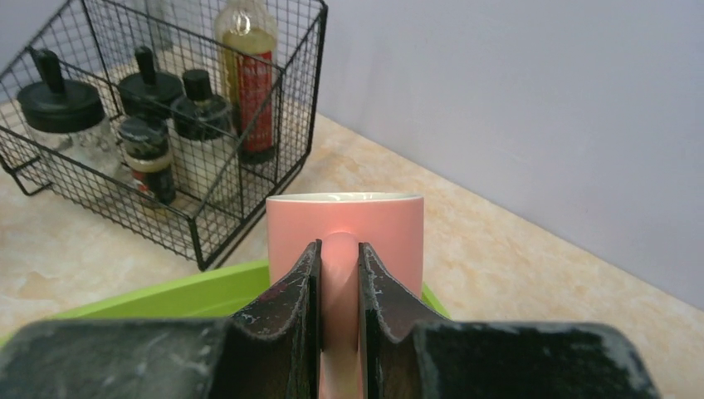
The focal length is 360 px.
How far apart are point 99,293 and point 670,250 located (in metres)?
0.678

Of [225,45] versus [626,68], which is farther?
[626,68]

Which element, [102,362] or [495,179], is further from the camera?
[495,179]

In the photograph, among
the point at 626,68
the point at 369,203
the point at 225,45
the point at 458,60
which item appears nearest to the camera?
the point at 369,203

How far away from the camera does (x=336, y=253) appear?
5.17 inches

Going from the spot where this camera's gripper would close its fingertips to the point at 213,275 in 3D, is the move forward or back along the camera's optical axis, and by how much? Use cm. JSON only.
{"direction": "forward", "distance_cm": 15.6}

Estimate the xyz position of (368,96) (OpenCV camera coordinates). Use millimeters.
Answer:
(26, -170, 581)

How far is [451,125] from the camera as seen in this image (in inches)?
20.98

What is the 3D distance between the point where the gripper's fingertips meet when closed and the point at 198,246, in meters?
0.222

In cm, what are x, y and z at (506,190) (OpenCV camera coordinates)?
(23.3, -1.7, 54.1)

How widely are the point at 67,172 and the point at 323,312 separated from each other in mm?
388

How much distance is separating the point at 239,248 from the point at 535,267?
0.386 metres

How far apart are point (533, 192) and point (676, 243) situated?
179mm

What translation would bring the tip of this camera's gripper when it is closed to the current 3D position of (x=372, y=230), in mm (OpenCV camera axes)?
(12, -8, 2)

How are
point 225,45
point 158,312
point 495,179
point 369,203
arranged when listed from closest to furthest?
point 369,203 → point 158,312 → point 225,45 → point 495,179

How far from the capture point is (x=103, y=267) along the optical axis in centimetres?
37.6

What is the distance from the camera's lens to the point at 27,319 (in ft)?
1.076

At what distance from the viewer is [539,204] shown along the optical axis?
52.4 cm

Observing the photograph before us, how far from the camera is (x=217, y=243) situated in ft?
1.369

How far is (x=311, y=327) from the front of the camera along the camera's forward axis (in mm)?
74

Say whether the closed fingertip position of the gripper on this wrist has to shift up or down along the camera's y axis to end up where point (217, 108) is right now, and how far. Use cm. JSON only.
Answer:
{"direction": "up", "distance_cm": 11.4}

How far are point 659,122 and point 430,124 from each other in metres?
0.273

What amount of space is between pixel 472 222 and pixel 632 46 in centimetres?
27.2

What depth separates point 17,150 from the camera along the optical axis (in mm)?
383

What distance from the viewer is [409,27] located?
0.486 m

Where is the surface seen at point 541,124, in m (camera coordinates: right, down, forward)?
(0.247, -0.101, 0.464)

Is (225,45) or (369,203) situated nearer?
(369,203)
